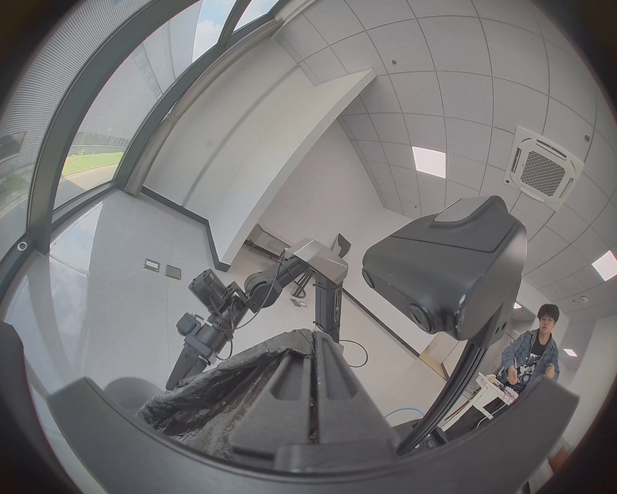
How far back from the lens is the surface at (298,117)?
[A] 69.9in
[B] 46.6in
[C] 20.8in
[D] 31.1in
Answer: A
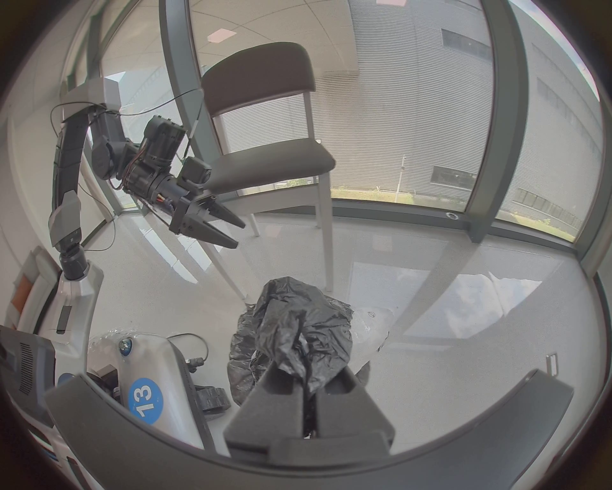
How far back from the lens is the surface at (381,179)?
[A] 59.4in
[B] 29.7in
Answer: B
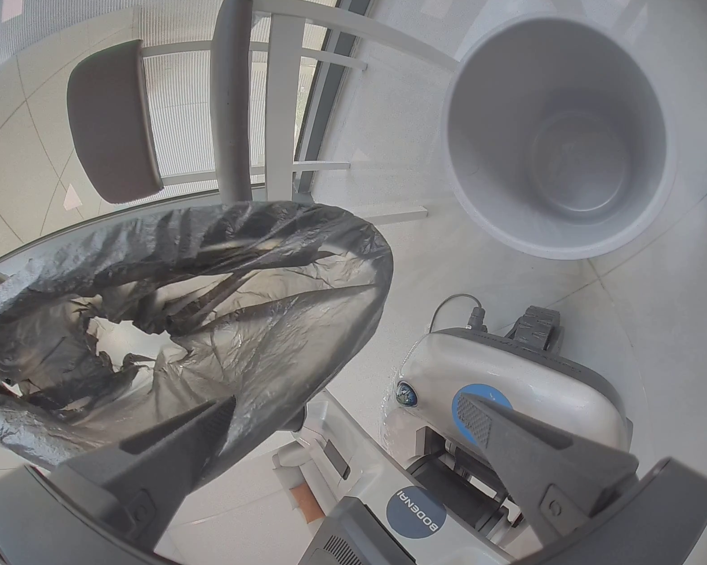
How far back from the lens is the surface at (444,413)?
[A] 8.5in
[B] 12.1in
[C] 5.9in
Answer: B
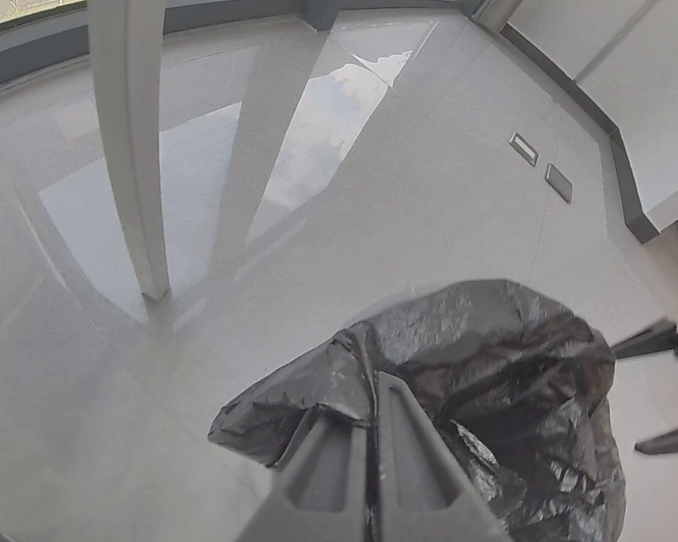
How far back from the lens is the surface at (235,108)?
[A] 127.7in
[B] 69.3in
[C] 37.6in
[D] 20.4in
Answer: D
